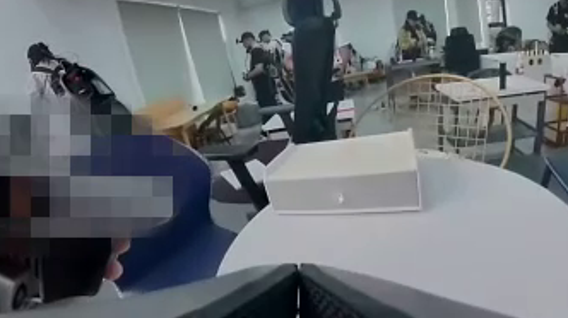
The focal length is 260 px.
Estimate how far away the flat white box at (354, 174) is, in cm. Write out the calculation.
Real size ≈ 23.5 cm
Edge pixels: (265, 180), (417, 170)
Size in the image = √((417 − 265)² + (180 − 170)²) = 152 px
Depth = focal length × real size ÷ size in the image = 260 × 23.5 ÷ 152 = 40.2 cm
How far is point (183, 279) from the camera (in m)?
0.641
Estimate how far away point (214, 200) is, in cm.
103.4
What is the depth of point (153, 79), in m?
3.421
